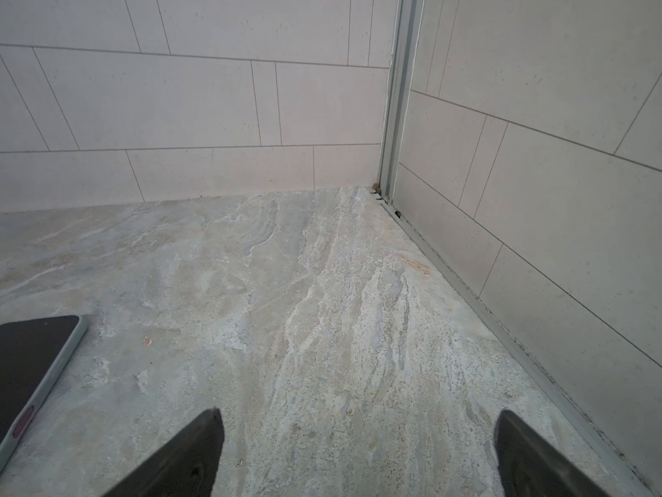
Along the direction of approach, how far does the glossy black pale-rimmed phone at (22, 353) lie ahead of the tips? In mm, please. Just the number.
124
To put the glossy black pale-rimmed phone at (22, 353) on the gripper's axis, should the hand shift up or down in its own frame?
down
